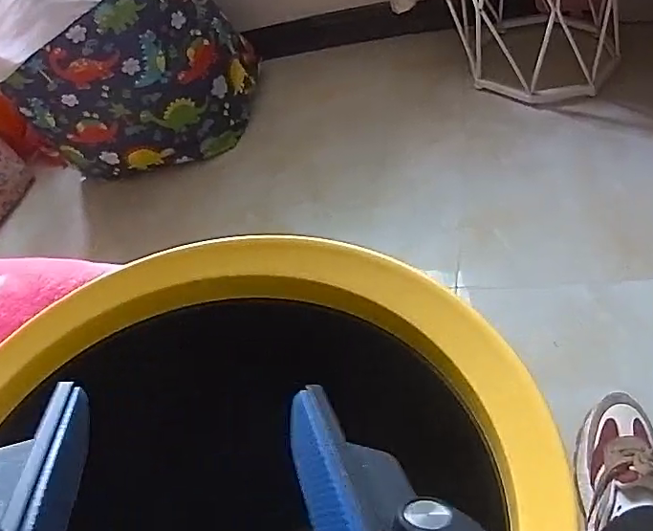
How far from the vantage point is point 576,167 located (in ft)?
3.10

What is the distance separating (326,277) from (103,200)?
1.21 meters

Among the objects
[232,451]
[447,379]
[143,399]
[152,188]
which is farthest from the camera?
[152,188]

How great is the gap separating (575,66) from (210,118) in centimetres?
77.9

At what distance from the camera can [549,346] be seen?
754 millimetres

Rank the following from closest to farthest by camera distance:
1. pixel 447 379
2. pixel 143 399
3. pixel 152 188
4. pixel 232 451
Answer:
pixel 447 379 → pixel 143 399 → pixel 232 451 → pixel 152 188

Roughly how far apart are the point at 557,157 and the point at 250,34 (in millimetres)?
847

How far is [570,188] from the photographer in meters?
0.92

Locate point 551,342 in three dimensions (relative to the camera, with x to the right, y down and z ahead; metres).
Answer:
(0.311, 0.102, 0.759)

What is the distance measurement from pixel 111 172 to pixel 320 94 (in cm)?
52.2

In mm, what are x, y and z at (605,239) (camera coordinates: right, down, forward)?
(436, -37, 835)

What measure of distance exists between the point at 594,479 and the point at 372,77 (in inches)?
39.36

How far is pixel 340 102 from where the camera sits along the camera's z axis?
4.182ft

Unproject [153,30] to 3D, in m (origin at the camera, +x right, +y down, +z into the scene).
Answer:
(-0.324, -0.466, 1.056)

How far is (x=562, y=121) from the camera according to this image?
3.360 ft

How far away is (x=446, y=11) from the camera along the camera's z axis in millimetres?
1242

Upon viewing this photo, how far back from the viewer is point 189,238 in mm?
1128

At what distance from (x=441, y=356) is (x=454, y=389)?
1.3cm

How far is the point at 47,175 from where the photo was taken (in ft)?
4.92

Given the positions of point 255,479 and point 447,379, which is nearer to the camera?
point 447,379

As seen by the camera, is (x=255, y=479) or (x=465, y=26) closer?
(x=255, y=479)

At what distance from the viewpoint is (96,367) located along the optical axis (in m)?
0.27

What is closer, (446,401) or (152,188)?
(446,401)
